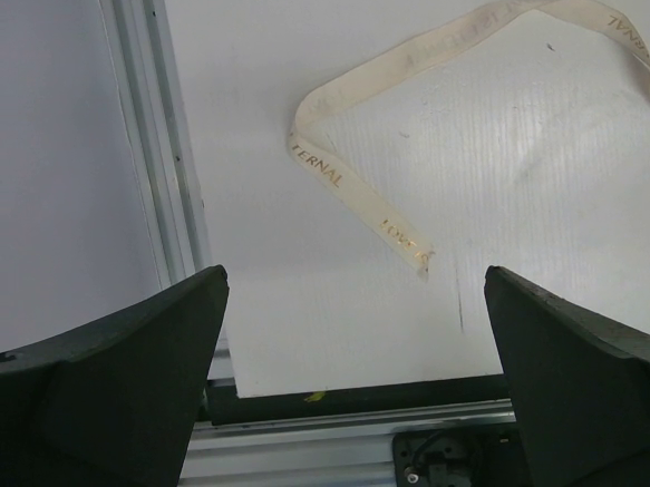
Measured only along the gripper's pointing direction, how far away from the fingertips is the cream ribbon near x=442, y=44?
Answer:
24.2 cm
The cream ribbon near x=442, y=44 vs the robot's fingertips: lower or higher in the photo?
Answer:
Higher
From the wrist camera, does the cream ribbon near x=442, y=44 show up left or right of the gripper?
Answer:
Right
